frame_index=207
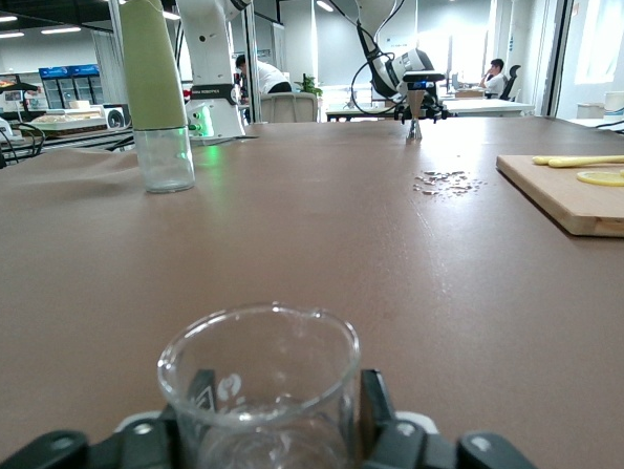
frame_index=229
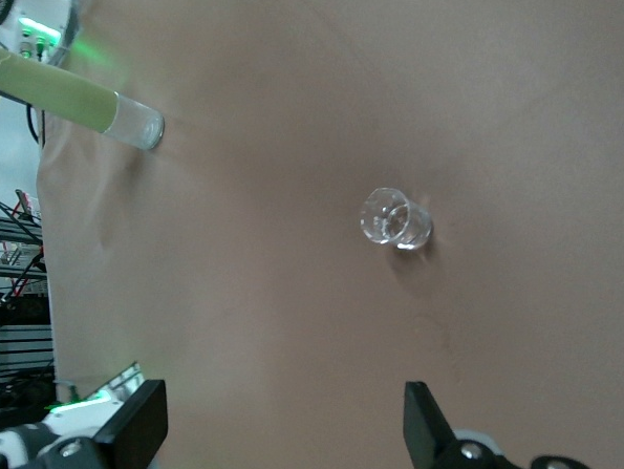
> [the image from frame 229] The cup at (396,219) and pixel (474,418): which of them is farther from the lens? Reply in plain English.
My answer is the cup at (396,219).
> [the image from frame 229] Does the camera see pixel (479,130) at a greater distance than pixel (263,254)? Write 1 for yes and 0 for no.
0
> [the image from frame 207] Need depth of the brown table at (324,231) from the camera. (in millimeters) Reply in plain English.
Roughly 368 millimeters.
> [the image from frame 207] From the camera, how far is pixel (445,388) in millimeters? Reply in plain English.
Depth: 167 millimeters.
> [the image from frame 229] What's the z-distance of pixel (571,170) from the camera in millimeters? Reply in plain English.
Around 326 millimeters.
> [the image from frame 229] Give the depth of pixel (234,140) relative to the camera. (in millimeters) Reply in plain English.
Depth: 582 millimeters.
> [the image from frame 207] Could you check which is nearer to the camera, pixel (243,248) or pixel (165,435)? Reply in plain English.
I'd say pixel (165,435).
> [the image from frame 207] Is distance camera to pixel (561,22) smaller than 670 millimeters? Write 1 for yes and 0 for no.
0
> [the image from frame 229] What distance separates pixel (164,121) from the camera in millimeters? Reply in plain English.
Maybe 700 millimeters.
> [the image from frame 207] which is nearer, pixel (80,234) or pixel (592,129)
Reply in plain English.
Pretty sure it's pixel (80,234).
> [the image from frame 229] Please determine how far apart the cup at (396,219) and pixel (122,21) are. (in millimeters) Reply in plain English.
About 795 millimeters apart.
